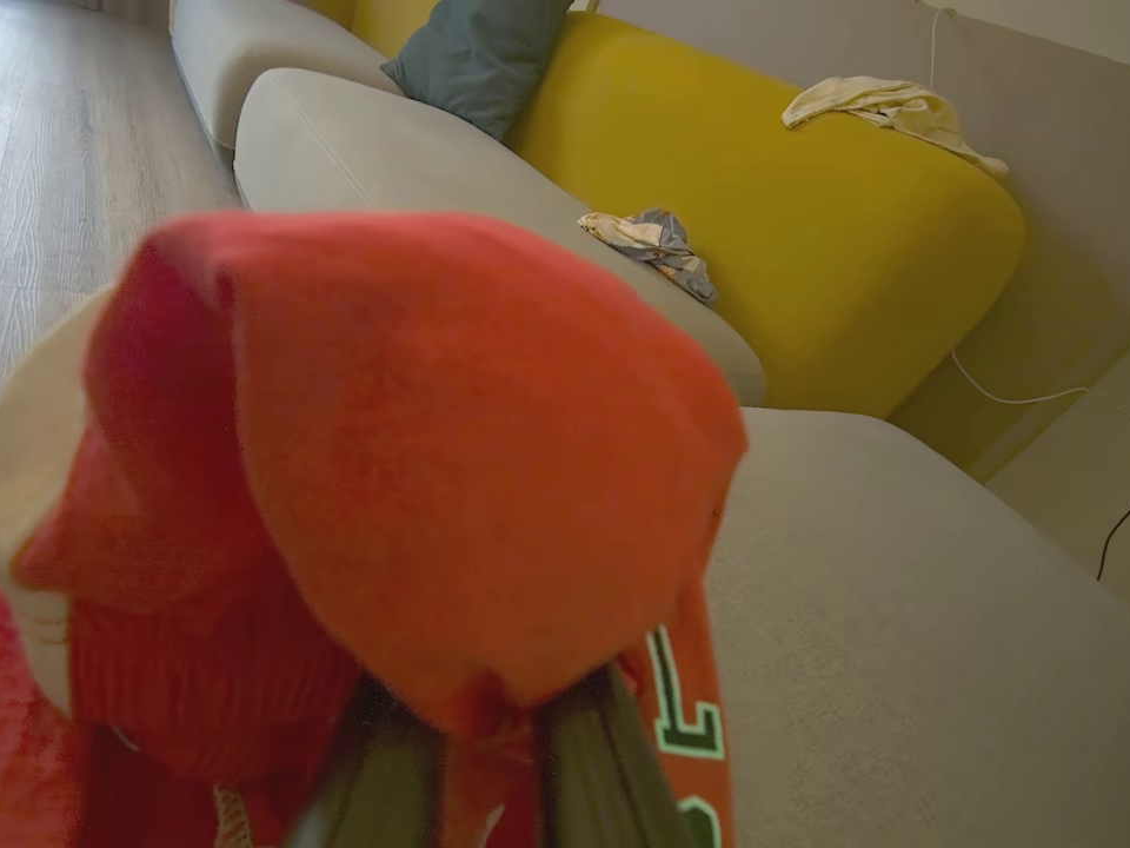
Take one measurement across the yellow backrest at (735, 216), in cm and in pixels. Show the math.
Actual size ≈ 92.5 cm
Edge pixels: (525, 110), (965, 333)
Apparent size = √((965 − 525)² + (333 − 110)²) = 493 px
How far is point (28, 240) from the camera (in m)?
0.972
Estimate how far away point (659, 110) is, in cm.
101.3
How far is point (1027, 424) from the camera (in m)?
0.840
